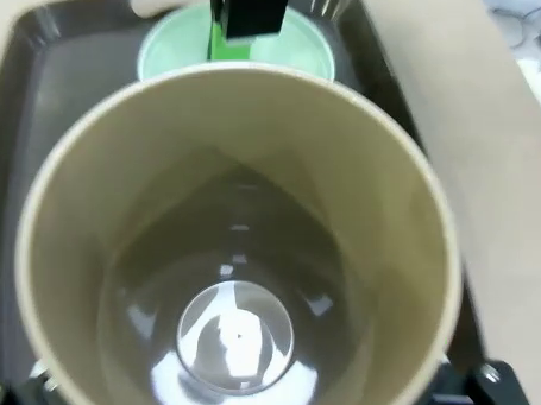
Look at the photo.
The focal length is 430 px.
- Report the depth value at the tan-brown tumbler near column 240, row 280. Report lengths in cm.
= 16.7
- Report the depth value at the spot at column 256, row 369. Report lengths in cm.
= 15.1
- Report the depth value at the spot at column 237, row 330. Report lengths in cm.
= 15.8
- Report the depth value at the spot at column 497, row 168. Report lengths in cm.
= 29.6
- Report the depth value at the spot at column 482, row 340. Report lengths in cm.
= 20.9
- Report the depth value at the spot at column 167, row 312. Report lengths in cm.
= 15.4
